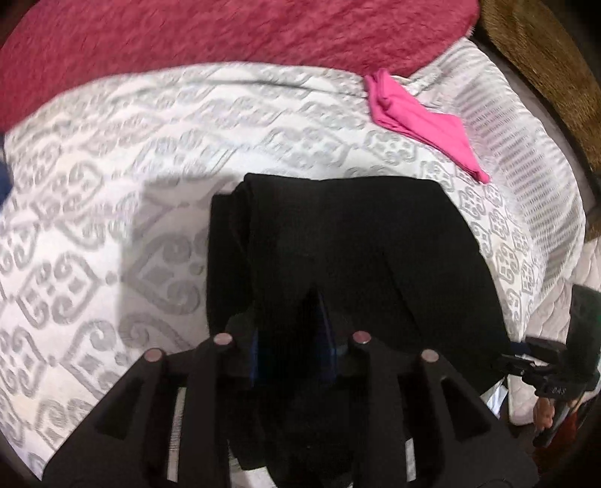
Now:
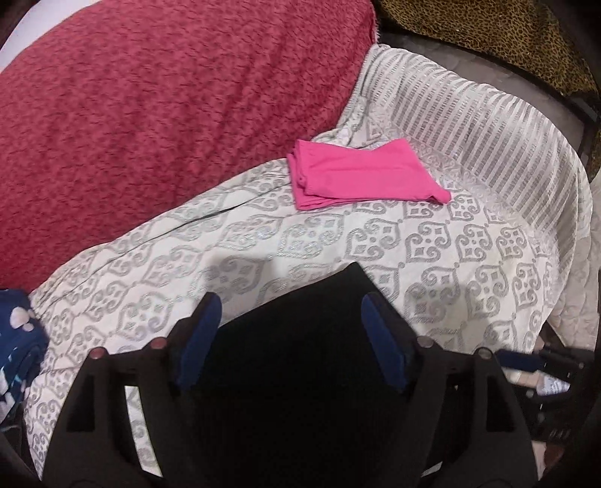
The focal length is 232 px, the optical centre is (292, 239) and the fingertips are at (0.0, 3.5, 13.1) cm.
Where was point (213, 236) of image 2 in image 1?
[294, 104]
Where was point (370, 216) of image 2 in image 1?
[434, 159]
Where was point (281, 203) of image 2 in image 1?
[359, 109]
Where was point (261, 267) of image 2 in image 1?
[347, 150]
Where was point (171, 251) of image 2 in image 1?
[238, 99]
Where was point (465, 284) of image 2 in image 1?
[495, 248]
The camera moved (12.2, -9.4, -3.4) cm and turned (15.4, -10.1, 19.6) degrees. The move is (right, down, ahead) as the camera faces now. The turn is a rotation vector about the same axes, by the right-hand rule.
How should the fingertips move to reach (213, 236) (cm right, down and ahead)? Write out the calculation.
In image 1: (294, 104)
Lens distortion: noticeable, but triangulation still works here
Corrected for the turn = (294, 104) rotated by (-15.4, 10.1, -19.6) degrees = (301, 176)
Disparity in x = 301 - 213 = 88 px
Pixels from centre = 301 - 292 = 9 px
Depth = (focal length × move right - pixels from centre × move ahead) / disparity = (232 × 12.2 - 9 × (-3.4)) / 88 = (2830.4 - (-30.6)) / 88 = 2861 / 88 = 32.5 cm
Right of the camera ≈ -11.5 cm
Down from the camera ≈ -0.5 cm
From the fingertips = (right, down, depth) - fingertips = (-11.5, -0.5, 32.5) - (0.0, 3.5, 13.1) = (-11.5, -4.0, 19.4) cm
Between the fingers? no
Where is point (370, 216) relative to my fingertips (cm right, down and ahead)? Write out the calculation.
In image 1: (434, 159)
Lens distortion: too large to triangulate
Estimated depth ≈ 34.3 cm
Right of the camera ≈ 12.0 cm
Down from the camera ≈ -3.6 cm
From the fingertips = (right, down, depth) - fingertips = (12.0, -3.6, 34.3) - (0.0, 3.5, 13.1) = (12.0, -7.1, 21.2) cm
Between the fingers? no
